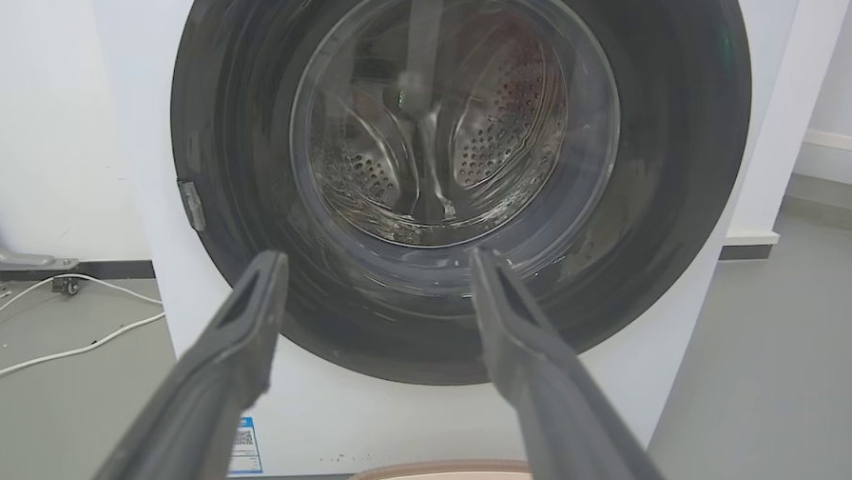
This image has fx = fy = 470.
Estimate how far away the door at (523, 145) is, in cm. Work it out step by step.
True size ≈ 49.4 cm
Endpoints: (172, 145), (744, 145)
Size in the image = 744 − 172 = 572 px
Depth = focal length × true size / size in the image = 470 × 49.4 / 572 = 40.6 cm
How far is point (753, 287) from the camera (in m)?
1.10
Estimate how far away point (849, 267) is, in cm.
115.8
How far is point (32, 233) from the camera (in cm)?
110.6
